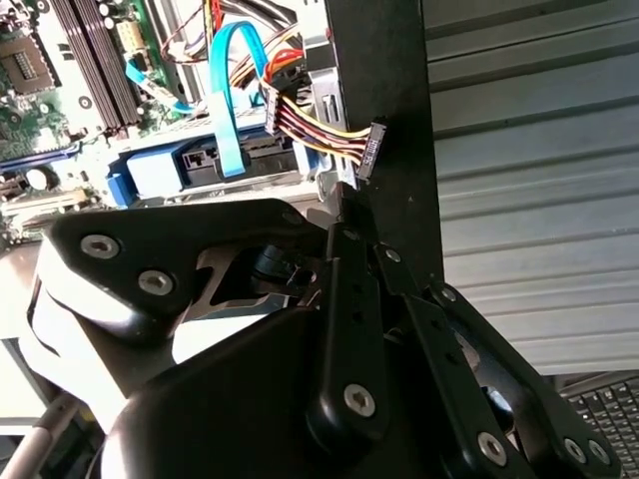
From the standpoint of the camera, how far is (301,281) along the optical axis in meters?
0.116

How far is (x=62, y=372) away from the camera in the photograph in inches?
3.10

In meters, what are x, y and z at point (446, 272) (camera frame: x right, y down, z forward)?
(0.132, 0.036, 0.403)

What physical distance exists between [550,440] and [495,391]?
21mm

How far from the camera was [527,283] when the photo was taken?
39.8 cm

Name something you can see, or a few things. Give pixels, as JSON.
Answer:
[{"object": "blue ribbon cable", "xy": [228, 95]}]

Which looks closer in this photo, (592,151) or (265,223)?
(265,223)

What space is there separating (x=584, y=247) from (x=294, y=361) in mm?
394

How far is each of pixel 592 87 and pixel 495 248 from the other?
0.513ft

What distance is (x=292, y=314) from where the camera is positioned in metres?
0.087

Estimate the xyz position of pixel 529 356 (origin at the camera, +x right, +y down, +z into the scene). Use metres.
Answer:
(0.237, 0.133, 0.438)

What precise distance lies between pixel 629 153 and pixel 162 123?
398 millimetres

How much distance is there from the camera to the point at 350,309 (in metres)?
0.087

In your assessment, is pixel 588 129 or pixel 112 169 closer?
pixel 112 169

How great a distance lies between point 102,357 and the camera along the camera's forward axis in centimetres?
6.9

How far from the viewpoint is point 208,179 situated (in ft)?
0.698

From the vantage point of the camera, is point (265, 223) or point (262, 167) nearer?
point (265, 223)

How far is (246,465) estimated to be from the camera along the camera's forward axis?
5.5 cm
